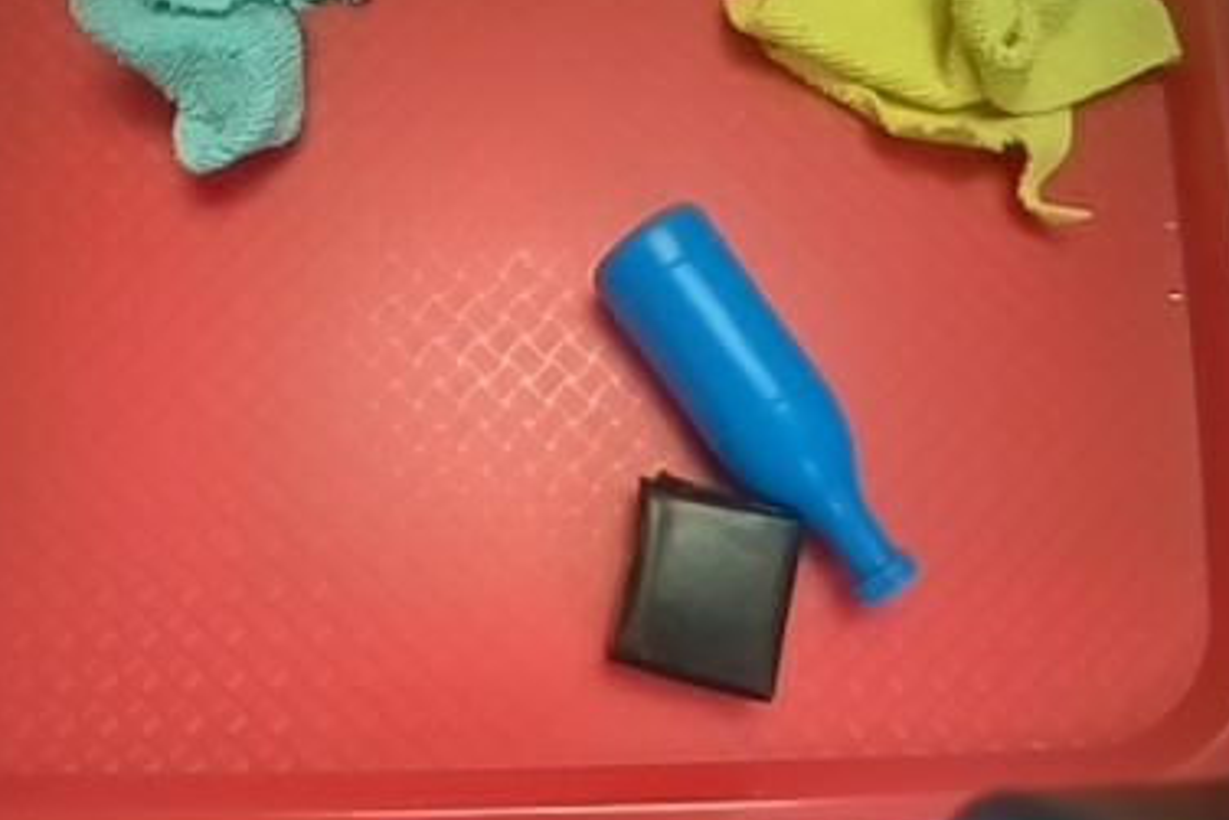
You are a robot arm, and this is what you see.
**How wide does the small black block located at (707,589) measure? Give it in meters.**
Around 0.040 m, I'd say.

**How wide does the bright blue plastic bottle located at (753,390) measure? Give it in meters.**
Around 0.034 m, I'd say.

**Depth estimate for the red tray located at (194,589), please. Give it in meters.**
I'd estimate 0.282 m.

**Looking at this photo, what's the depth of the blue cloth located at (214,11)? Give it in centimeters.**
Approximately 26.4 cm.

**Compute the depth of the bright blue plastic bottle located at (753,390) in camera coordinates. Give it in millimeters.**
It's 265 mm away.

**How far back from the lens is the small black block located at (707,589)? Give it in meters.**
It's 0.265 m away.

